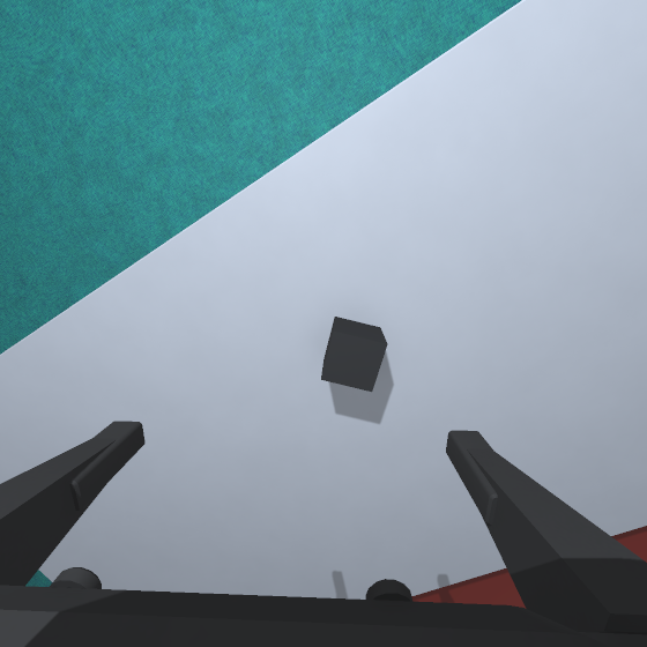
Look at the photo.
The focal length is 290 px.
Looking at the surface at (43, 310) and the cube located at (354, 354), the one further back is the surface at (43, 310).
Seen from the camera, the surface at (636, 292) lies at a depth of 28.9 centimeters.
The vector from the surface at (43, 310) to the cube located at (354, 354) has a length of 149.2 centimeters.
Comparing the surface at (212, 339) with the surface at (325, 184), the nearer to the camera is the surface at (325, 184).
